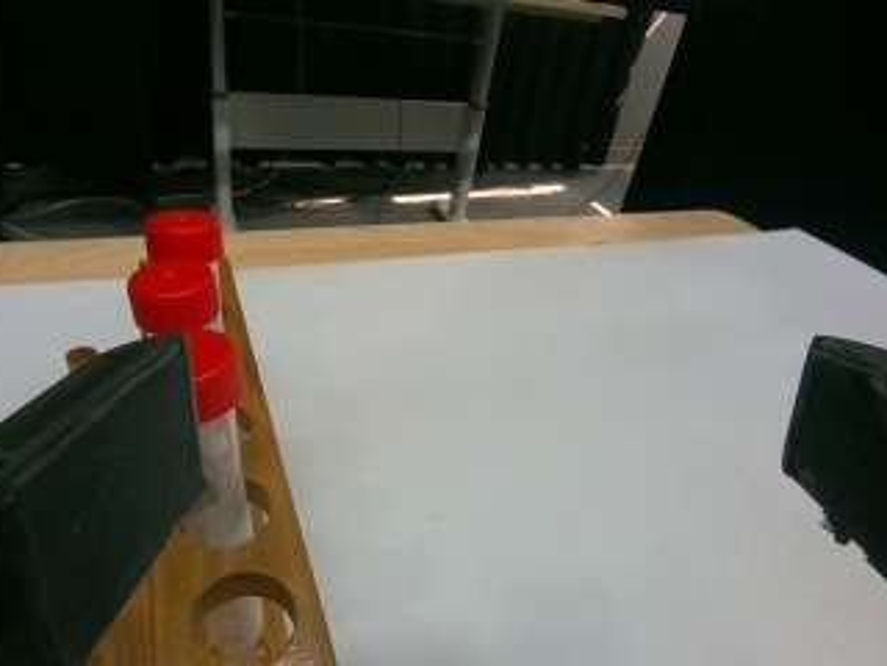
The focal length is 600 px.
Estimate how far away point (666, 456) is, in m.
0.322
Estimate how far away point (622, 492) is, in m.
0.294
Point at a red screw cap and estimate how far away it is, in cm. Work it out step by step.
Position in the image: (217, 367)
Endpoints: (212, 331), (222, 414)
Size in pixels = sqrt((222 - 212)^2 + (414 - 331)^2) = 84 px
True size: about 1.8 cm
Depth = focal length * true size / size in pixels = 600 * 1.8 / 84 = 12.9 cm
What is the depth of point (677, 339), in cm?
42.4
